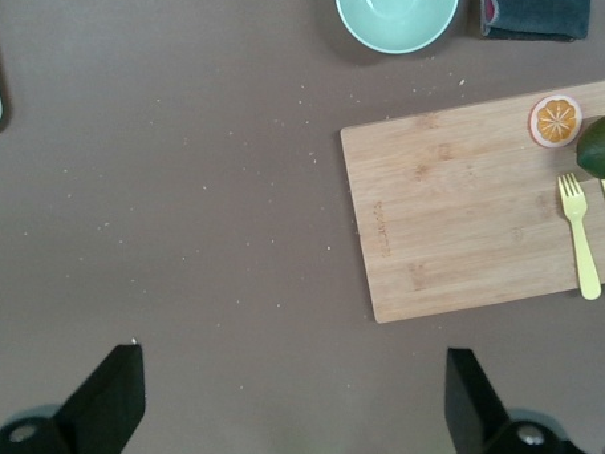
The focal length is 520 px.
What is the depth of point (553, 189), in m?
0.576
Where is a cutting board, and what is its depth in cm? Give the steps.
Position in the image: (504, 199)
Edges: (488, 100), (523, 298)
Span in pixels = sqrt((523 - 488)**2 + (298 - 100)**2) = 201 px
Real span ~ 23.9 cm
Depth = focal length * real span / span in pixels = 520 * 23.9 / 201 = 61.8 cm
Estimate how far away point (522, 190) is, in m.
0.577
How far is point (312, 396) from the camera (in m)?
0.653
